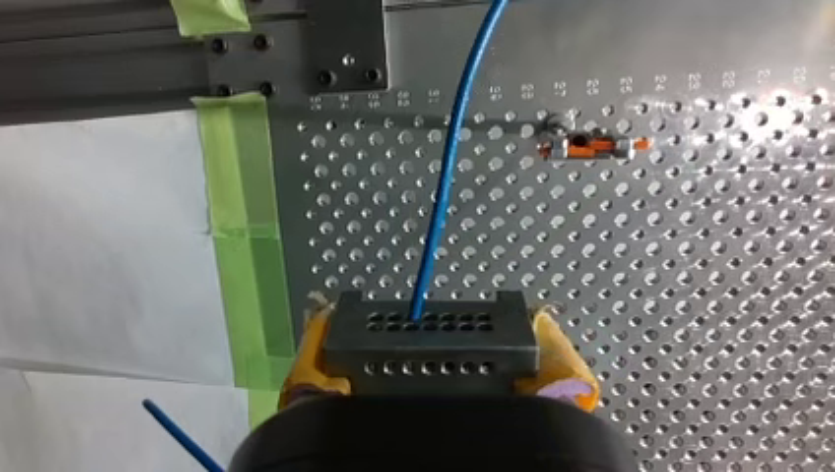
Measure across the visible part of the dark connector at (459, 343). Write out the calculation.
True size ~ 4.1 cm
Opposite edges: (323, 343), (534, 343)
Size in the image = 534 - 323 = 211 px
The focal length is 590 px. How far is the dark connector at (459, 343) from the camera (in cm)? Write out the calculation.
Depth = focal length * true size / size in the image = 590 * 4.1 / 211 = 11.5 cm
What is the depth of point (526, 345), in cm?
11.3
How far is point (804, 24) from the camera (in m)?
0.347
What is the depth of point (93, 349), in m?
0.471
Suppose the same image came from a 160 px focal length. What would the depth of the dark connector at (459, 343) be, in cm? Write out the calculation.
Depth = focal length * true size / size in the image = 160 * 4.1 / 211 = 3.1 cm
